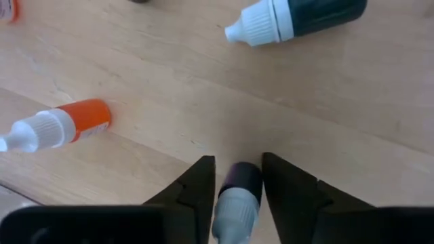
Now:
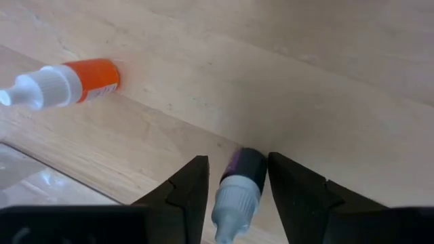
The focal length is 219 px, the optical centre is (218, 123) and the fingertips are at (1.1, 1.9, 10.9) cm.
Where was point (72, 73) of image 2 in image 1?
[67, 116]
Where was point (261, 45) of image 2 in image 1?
[242, 90]
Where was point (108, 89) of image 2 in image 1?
[99, 128]
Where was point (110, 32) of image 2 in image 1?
[103, 76]
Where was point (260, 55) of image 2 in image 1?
[241, 98]
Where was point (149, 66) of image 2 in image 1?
[139, 106]
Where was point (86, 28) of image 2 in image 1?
[80, 72]
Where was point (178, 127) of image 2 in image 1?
[167, 163]
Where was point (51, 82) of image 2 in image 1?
[46, 126]
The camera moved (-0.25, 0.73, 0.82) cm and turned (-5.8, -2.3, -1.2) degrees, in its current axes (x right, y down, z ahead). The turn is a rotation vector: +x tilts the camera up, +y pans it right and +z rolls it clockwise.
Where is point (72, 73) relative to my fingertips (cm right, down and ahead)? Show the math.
In image 1: (67, 116)
Lens distortion: small
Without the rotation = (67, 116) rotated by (5.8, 2.3, 1.2) degrees = (79, 91)
Disparity in y = 91 − 73 = 18 px
Pixels from centre = 91 − 123 = -32 px
Depth = (focal length × move down − pixels from centre × move ahead) / disparity = (219 × 0.73 − (-32) × 0.82) / 18 = (159.87 − (-26.24)) / 18 = 186.11 / 18 = 10.3 cm
Right of the camera = (x − centre x) × depth / focal length = (72 − 218) × 10.3 / 219 = -6.9 cm
Down from the camera = (y − centre y) × depth / focal length = (73 − 123) × 10.3 / 219 = -2.4 cm
Offset = (right, down, depth) − fingertips = (-6.9, -2.4, 10.3) − (1.1, 1.9, 10.9) = (-8.0, -4.3, -0.6) cm
Between the fingers? no
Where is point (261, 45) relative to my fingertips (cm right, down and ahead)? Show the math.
In image 1: (242, 90)
Lens distortion: small
Without the rotation = (242, 90) rotated by (5.8, 2.3, 1.2) degrees = (252, 67)
Disparity in y = 67 − 45 = 22 px
Pixels from centre = 67 − 123 = -56 px
Depth = (focal length × move down − pixels from centre × move ahead) / disparity = (219 × 0.73 − (-56) × 0.82) / 22 = (159.87 − (-45.92)) / 22 = 205.79 / 22 = 9.4 cm
Right of the camera = (x − centre x) × depth / focal length = (261 − 218) × 9.4 / 219 = 1.8 cm
Down from the camera = (y − centre y) × depth / focal length = (45 − 123) × 9.4 / 219 = -3.3 cm
Offset = (right, down, depth) − fingertips = (1.8, -3.3, 9.4) − (1.1, 1.9, 10.9) = (0.7, -5.2, -1.5) cm
Between the fingers? no
